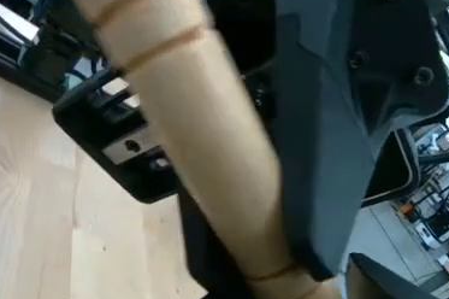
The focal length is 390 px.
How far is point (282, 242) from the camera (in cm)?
7.9
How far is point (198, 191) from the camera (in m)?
0.08
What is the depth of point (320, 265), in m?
0.08
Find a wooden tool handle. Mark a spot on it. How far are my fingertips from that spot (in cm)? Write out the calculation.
Where the fingertips would meet: at (305, 268), depth ≈ 10.9 cm
Wooden tool handle: at (161, 42), depth ≈ 6.6 cm
Forward = object depth - fingertip depth = 6.6 - 10.9 = -4.3 cm
Right of the fingertips ≈ -2.8 cm
Down from the fingertips ≈ -4.6 cm
Total distance = √(forward² + right² + down²) = √((-4.3)² + (-2.8)² + (-4.6)²) = 6.9 cm
